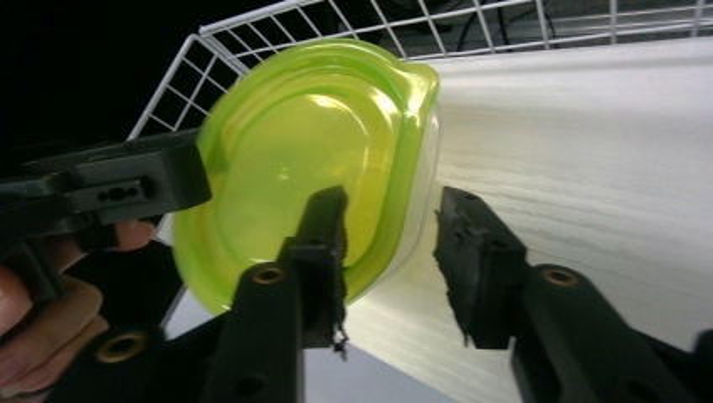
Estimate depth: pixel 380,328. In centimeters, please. 33.8
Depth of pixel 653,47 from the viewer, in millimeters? 140
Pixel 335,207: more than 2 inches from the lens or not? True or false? true
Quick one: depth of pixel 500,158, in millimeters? 168
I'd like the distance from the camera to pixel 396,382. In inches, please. 13.2
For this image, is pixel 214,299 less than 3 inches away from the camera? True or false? false
